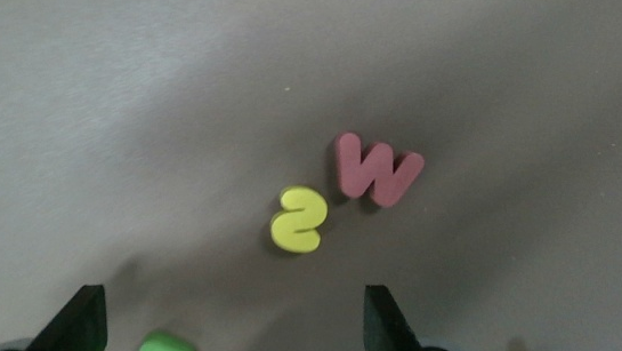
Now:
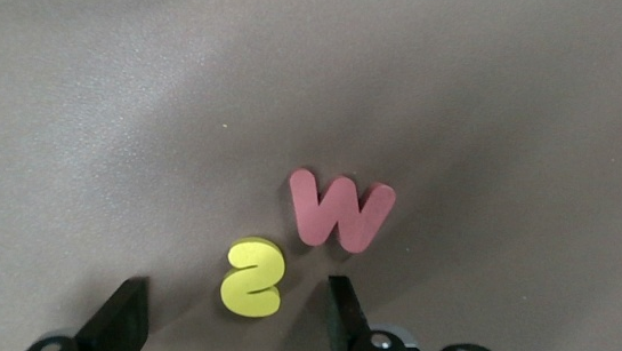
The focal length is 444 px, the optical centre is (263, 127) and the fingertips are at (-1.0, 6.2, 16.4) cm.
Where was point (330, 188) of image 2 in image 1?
[371, 151]
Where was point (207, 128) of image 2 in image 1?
[270, 90]
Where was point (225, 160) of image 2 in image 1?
[282, 119]
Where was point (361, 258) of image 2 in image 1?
[388, 213]
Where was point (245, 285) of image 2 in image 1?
[292, 225]
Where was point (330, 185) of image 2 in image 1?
[371, 149]
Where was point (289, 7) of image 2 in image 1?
out of view
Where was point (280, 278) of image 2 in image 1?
[322, 221]
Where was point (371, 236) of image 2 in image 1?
[400, 194]
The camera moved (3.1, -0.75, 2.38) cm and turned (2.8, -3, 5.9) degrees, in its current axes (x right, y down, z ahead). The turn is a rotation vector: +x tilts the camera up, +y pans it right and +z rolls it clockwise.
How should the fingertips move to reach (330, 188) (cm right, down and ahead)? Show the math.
In image 1: (371, 151)
Lens distortion: small
With the camera's turn undone = (371, 151) rotated by (-2.8, 3, -5.9) degrees = (399, 161)
Parallax in x = 399 - 330 = 69 px
Pixels from centre = 399 - 263 = 136 px
Depth = (focal length * move right - pixels from centre * move ahead) / parallax = (444 * 3.1 - 136 * 2.38) / 69 = (1376.4 - 323.68) / 69 = 1052.72 / 69 = 15.3 cm
Right of the camera = (x - centre x) * depth / focal length = (330 - 263) * 15.3 / 444 = 2.3 cm
Down from the camera = (y - centre y) * depth / focal length = (188 - 127) * 15.3 / 444 = 2.1 cm
From the fingertips = (right, down, depth) - fingertips = (2.3, 2.1, 15.3) - (-1.0, 6.2, 16.4) = (3.3, -4.1, -1.1) cm
Would the fingertips close on that exact spot? no
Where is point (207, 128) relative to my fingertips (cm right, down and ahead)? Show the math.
In image 1: (270, 90)
Lens distortion: small
With the camera's turn undone = (270, 90) rotated by (-2.8, 3, -5.9) degrees = (290, 110)
Parallax in x = 290 - 207 = 83 px
Pixels from centre = 290 - 263 = 27 px
Depth = (focal length * move right - pixels from centre * move ahead) / parallax = (444 * 3.1 - 27 * 2.38) / 83 = (1376.4 - 64.26) / 83 = 1312.14 / 83 = 15.8 cm
Right of the camera = (x - centre x) * depth / focal length = (207 - 263) * 15.8 / 444 = -2.0 cm
Down from the camera = (y - centre y) * depth / focal length = (128 - 127) * 15.8 / 444 = 0.0 cm
From the fingertips = (right, down, depth) - fingertips = (-2.0, 0.0, 15.8) - (-1.0, 6.2, 16.4) = (-1.0, -6.2, -0.6) cm
Would the fingertips close on that exact spot? no
